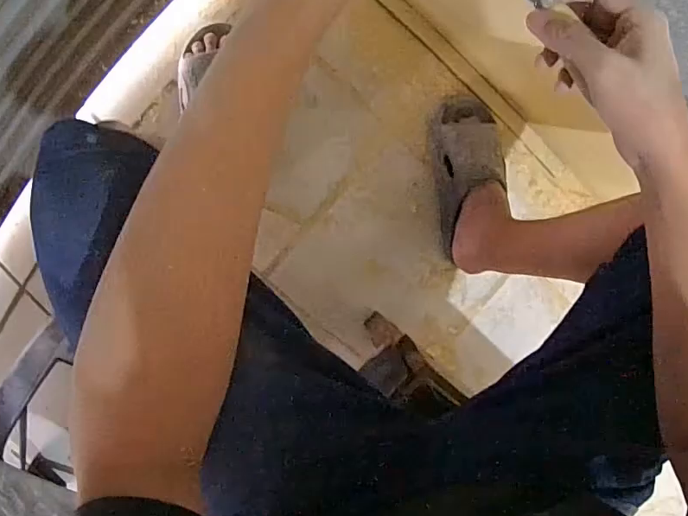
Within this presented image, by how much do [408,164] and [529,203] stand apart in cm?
23.1

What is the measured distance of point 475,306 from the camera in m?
0.865

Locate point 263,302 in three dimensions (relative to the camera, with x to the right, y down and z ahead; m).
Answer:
(-0.054, 0.030, 0.353)

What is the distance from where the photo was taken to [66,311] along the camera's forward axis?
0.813 ft

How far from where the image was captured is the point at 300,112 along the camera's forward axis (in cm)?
77.5

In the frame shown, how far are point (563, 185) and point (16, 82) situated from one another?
83.2 cm

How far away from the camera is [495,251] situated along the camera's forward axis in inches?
29.30

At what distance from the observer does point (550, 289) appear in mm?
877

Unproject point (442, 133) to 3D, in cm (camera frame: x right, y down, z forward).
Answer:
(14.2, -18.1, 75.4)

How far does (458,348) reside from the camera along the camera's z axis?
86.4cm

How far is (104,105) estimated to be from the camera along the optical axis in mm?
719

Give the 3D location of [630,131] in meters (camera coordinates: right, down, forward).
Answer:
(0.169, -0.074, 0.277)

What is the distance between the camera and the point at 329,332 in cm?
83.4

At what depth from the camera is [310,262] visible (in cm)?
82.0
